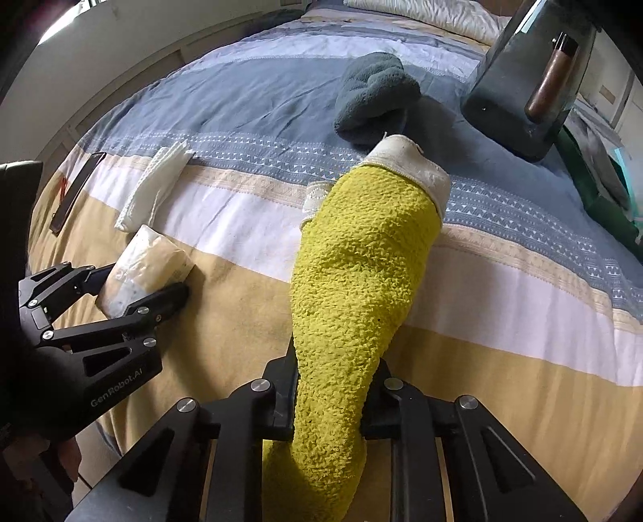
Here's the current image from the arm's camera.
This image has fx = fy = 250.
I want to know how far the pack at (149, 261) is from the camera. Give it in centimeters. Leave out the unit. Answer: 12.8
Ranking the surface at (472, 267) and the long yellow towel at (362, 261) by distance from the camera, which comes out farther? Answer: surface at (472, 267)
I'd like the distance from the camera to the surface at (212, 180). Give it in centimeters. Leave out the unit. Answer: 18.0
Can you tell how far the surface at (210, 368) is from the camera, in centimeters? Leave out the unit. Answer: 12.0
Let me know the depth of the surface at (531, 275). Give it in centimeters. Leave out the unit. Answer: 12.6
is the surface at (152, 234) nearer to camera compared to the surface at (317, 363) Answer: No.
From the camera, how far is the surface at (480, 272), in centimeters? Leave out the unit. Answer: 13.0
